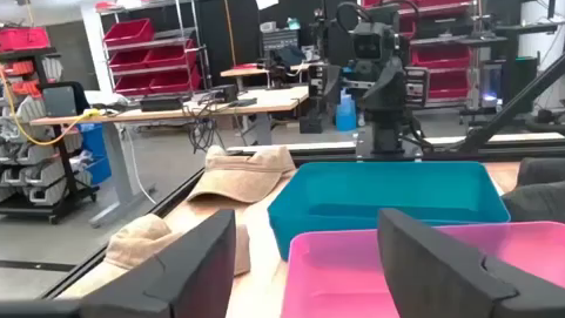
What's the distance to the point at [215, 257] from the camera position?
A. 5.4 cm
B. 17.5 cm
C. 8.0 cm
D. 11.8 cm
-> C. 8.0 cm
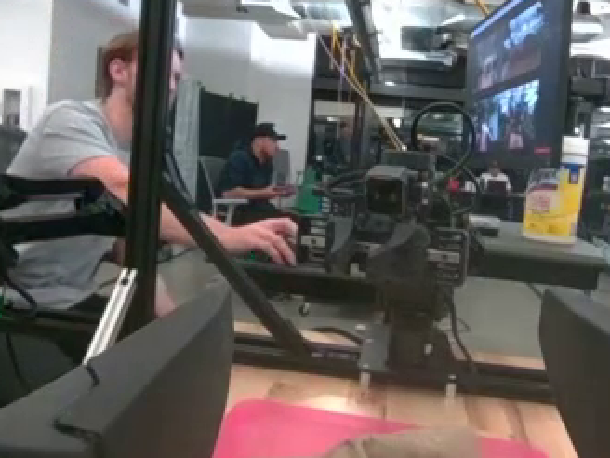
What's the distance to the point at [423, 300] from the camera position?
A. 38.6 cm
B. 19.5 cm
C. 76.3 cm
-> C. 76.3 cm
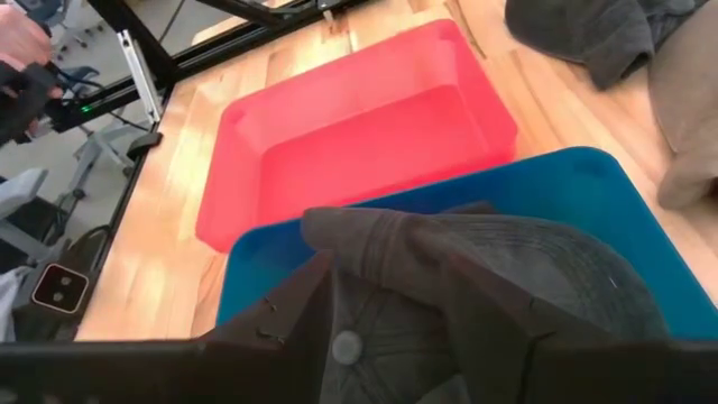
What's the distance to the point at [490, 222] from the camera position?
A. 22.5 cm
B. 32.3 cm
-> A. 22.5 cm
